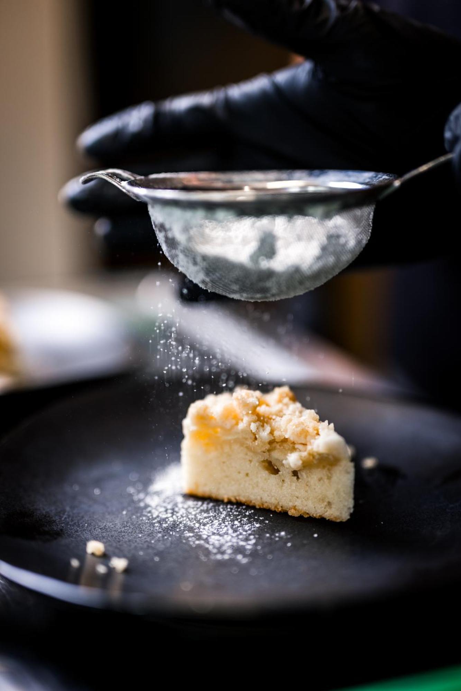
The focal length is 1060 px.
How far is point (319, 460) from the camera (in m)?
0.362
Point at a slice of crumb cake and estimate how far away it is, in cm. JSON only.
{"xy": [267, 455], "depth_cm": 37.0}
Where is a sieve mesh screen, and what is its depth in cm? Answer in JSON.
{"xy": [259, 248], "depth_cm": 32.9}
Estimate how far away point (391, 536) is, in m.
0.340
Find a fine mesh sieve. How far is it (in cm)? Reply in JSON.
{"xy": [261, 223], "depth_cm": 32.4}
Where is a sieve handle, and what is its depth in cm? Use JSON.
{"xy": [417, 172], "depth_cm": 34.1}
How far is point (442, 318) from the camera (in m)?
0.534
